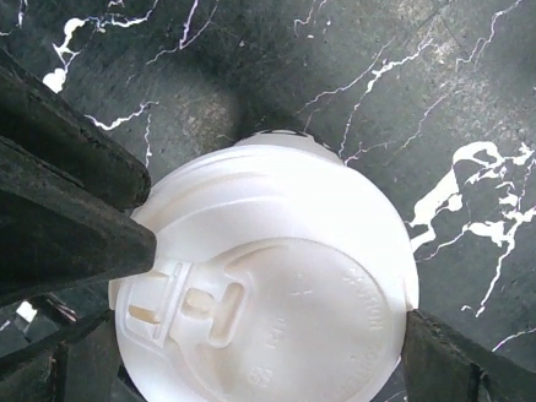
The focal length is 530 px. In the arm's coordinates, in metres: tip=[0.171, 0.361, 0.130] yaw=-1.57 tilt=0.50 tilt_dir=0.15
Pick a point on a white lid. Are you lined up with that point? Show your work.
White lid: at (260, 318)
Going straight down, the gripper lands at: (257, 319)
Offset right in the picture ≈ 0.001 m
Offset up in the picture ≈ 0.004 m
Picture right, in the arm's axes = (cos(yaw), sin(yaw)) = (cos(-1.57), sin(-1.57)) = (0.001, -1.000)
Picture up, in the arm's axes = (-sin(yaw), cos(yaw)) = (1.000, 0.001)
Move = offset right · picture right + offset up · picture up = 0.001 · (0.001, -1.000) + 0.004 · (1.000, 0.001) = (0.004, -0.001) m
Goal = tip + move = (0.171, 0.361) + (0.004, -0.001) = (0.175, 0.360) m
Length of the move = √(0.004² + (-0.001)²) = 0.004 m
Lined up (within 0.02 m)? 0.004 < 0.02, so yes
